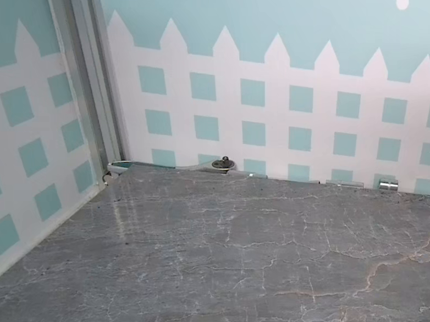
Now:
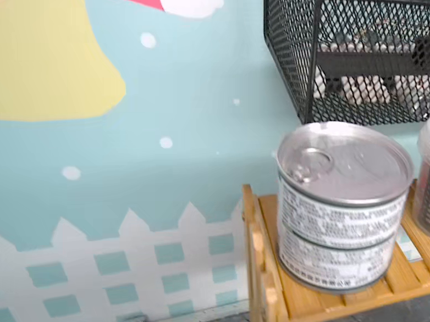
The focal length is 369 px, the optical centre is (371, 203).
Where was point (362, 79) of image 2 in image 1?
out of view
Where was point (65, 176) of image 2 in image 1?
[397, 4]
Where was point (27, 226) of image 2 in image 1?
[354, 49]
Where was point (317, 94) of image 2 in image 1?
out of view
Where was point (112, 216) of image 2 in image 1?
[413, 58]
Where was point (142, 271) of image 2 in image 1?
[411, 129]
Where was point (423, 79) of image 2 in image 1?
out of view
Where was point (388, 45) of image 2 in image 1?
out of view
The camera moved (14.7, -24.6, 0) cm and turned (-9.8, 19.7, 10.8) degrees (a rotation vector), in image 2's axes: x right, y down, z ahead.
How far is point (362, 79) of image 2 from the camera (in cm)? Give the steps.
Match in image 1: out of view, so can't triangulate
Depth by eye ≈ 28.4 cm
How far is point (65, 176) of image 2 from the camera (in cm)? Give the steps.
Match in image 1: (397, 4)
Lens distortion: small, but non-square pixels can throw off triangulation
Depth by eye ≈ 36.1 cm
